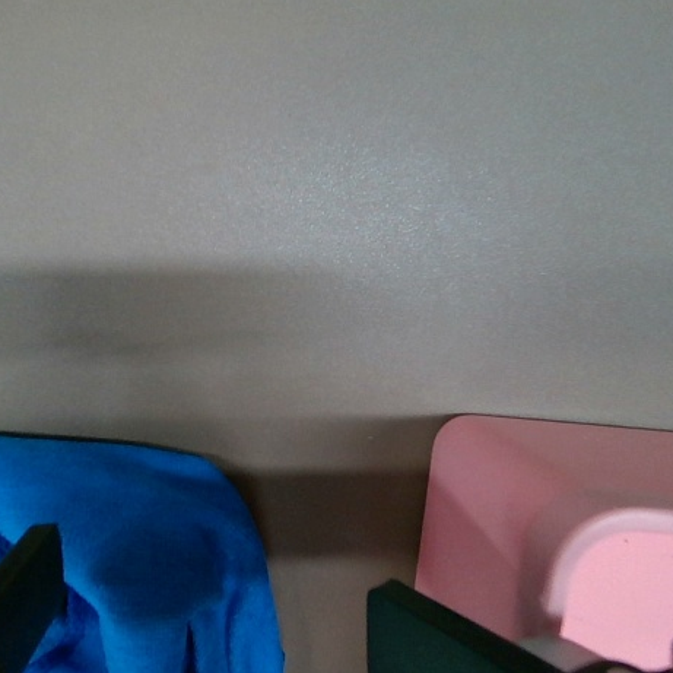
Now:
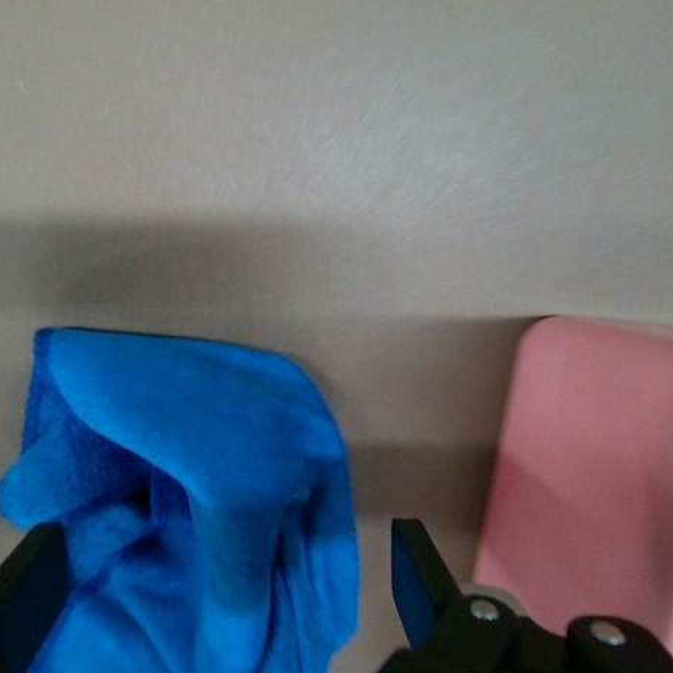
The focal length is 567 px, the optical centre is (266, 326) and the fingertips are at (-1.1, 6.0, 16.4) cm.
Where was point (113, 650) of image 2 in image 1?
out of view
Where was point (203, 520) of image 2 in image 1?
[109, 633]
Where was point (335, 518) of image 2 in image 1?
[254, 622]
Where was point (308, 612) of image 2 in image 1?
out of view
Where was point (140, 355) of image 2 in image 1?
[56, 463]
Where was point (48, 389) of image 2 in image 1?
out of view
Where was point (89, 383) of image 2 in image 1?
[3, 494]
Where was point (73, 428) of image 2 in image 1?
out of view
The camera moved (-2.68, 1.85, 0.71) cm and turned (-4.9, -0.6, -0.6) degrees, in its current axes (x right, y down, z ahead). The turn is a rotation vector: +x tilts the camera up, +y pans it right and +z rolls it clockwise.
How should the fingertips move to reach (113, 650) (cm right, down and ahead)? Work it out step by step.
In image 1: out of view, so can't triangulate
Estimated depth ≈ 18.6 cm
Right of the camera ≈ -5.1 cm
Down from the camera ≈ 10.8 cm
Offset = (right, down, depth) − fingertips = (-5.1, 10.8, 18.6) − (-1.1, 6.0, 16.4) = (-4.0, 4.8, 2.2) cm
Is that point where the fingertips would close? no
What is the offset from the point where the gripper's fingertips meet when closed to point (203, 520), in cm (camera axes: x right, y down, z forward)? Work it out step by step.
In image 1: (109, 633)
Lens distortion: small
With the camera's turn undone = (109, 633) rotated by (4.9, 0.6, 0.6) degrees = (119, 571)
Disparity in x = 119 − 203 = -84 px
Pixels from centre = 119 − 266 = -147 px
Depth = (focal length × move right − pixels from centre × move ahead) / disparity = (567 × (-2.68) − (-147) × 0.71) / (-84) = (-1519.56 − (-104.37)) / (-84) = -1415.19 / (-84) = 16.8 cm
Right of the camera = (x − centre x) × depth / focal length = (203 − 266) × 16.8 / 567 = -1.9 cm
Down from the camera = (y − centre y) × depth / focal length = (520 − 326) × 16.8 / 567 = 5.7 cm
Offset = (right, down, depth) − fingertips = (-1.9, 5.7, 16.8) − (-1.1, 6.0, 16.4) = (-0.8, -0.3, 0.4) cm
Is that point where the fingertips would close? maybe
